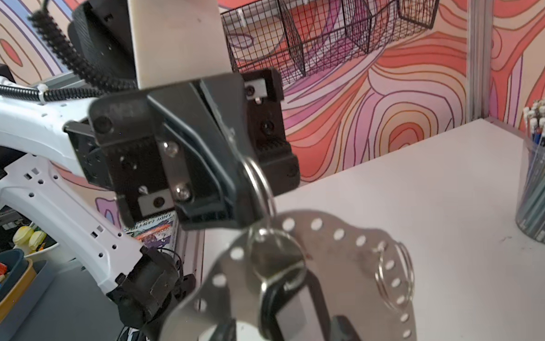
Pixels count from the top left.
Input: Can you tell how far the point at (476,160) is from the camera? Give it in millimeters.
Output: 631 millimeters
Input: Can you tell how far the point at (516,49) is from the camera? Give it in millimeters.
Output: 619 millimeters
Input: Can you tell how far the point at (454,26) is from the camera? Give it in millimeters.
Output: 677 millimeters
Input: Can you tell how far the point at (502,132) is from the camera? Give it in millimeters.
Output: 667 millimeters
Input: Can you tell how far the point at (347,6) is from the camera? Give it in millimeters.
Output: 614 millimeters
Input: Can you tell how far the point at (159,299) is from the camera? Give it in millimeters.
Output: 451 millimeters
